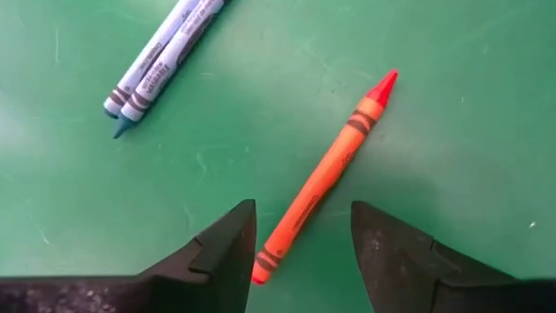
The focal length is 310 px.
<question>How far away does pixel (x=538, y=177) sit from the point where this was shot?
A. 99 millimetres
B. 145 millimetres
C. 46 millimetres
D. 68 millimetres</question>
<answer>A</answer>
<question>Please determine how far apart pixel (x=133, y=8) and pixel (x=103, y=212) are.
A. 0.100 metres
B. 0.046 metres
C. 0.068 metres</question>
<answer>A</answer>
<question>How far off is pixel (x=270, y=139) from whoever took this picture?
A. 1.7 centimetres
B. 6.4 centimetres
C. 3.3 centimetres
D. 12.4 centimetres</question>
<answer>D</answer>
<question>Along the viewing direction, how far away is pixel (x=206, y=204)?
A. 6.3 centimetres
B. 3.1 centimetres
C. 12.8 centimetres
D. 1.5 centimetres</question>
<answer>C</answer>
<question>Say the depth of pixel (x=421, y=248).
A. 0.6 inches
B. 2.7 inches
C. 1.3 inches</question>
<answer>B</answer>
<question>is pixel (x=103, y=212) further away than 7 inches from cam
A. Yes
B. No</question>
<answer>B</answer>
